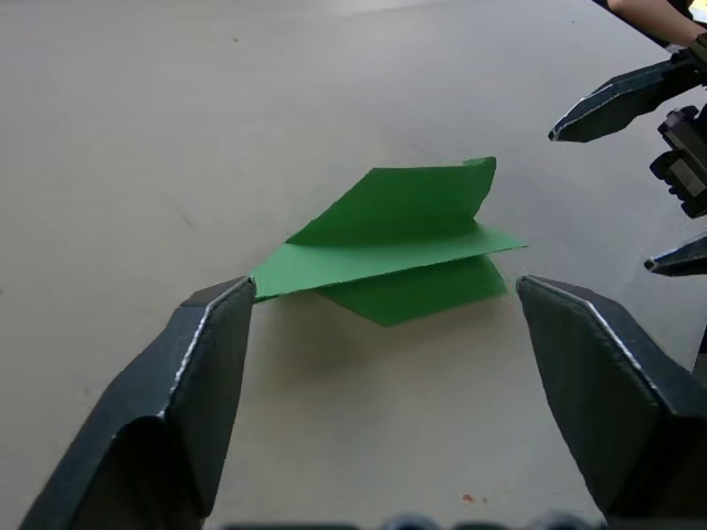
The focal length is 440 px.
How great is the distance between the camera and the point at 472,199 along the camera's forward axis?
21.7cm

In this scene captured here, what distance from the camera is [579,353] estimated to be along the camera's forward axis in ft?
0.247

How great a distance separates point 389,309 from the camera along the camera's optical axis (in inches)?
7.64

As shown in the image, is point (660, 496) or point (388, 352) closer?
point (660, 496)

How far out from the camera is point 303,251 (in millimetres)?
180

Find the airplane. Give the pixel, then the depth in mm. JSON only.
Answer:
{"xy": [387, 248], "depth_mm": 191}

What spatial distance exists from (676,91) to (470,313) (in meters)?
0.152

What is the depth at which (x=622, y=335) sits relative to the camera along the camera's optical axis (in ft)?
0.222

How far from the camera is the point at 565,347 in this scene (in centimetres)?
8.1

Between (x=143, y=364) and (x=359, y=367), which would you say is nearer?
(x=143, y=364)

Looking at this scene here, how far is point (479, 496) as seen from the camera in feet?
0.506

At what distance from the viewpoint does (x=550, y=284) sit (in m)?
0.089

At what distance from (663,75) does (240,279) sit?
0.226 m

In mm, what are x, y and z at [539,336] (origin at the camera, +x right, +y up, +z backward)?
(40, -16, -94)

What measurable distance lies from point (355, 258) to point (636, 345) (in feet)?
0.405

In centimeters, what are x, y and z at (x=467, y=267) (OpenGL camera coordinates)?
(5.9, -0.2, -22.6)

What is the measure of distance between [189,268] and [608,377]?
150mm
